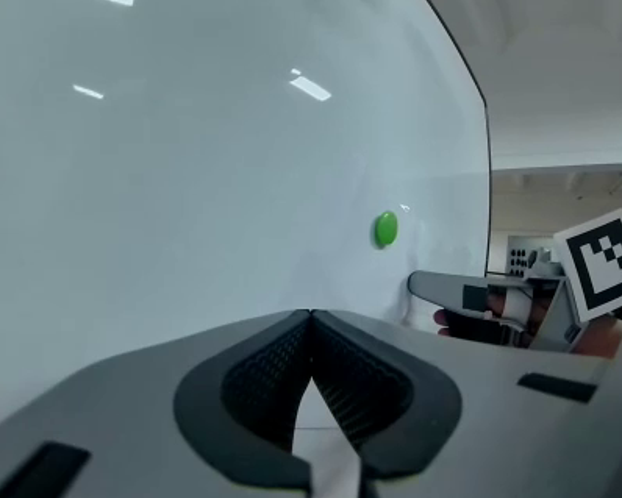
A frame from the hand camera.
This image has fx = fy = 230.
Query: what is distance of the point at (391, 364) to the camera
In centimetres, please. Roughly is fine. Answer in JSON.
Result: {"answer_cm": 7}
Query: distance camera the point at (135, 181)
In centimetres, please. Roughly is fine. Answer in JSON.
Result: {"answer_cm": 9}
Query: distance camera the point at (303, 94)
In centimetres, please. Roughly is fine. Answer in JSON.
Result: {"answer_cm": 13}
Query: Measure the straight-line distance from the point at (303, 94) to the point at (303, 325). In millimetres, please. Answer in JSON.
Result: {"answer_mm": 138}
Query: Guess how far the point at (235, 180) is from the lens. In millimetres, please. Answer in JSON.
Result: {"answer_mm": 119}
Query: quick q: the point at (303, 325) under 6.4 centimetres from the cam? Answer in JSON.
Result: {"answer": false}
